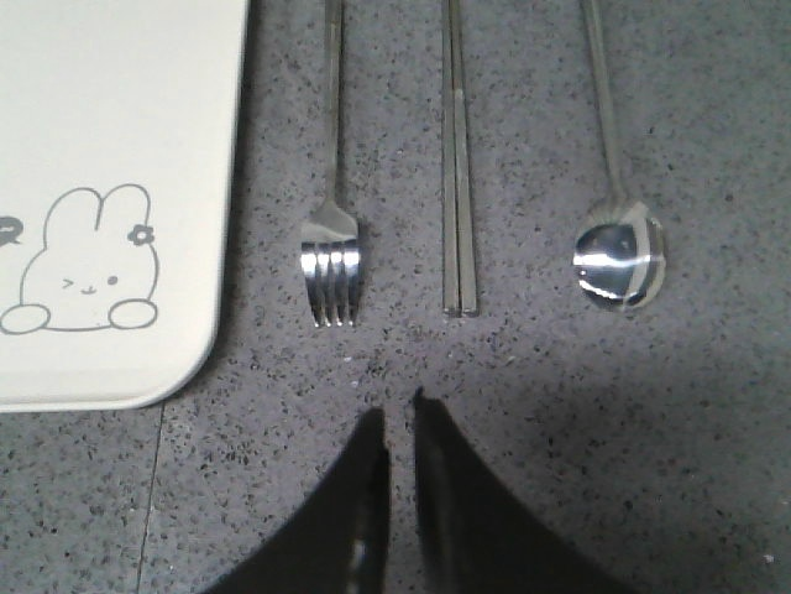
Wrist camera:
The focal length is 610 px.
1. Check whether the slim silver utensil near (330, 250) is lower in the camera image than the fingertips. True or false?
False.
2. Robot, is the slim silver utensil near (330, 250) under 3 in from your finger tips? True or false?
False.
